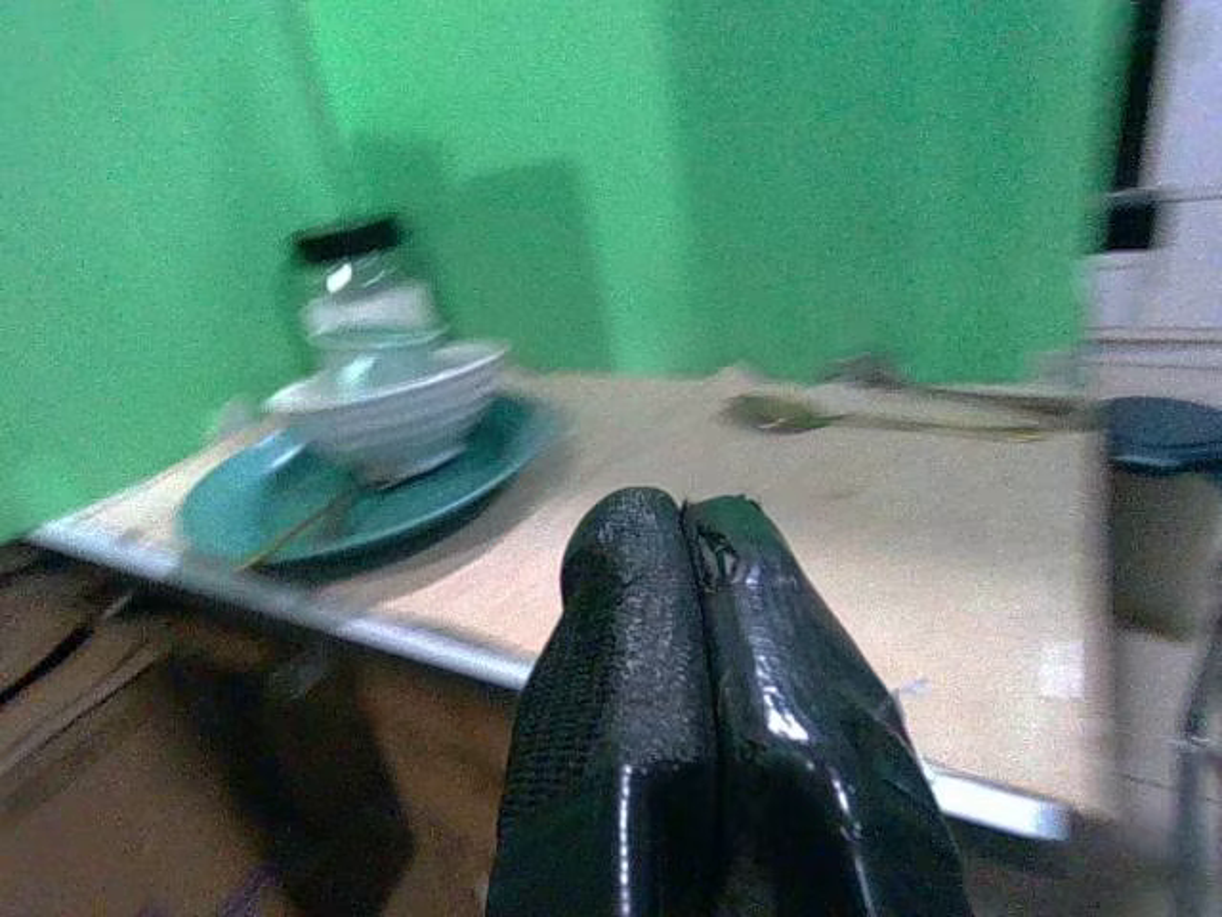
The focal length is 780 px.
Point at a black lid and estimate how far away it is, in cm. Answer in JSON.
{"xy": [375, 234], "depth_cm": 62.7}
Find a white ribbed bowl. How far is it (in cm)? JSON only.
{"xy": [392, 430], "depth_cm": 45.9}
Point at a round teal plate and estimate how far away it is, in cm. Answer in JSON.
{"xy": [264, 488], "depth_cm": 51.7}
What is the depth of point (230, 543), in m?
0.447
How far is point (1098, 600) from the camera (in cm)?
29.7
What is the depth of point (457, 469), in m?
0.506
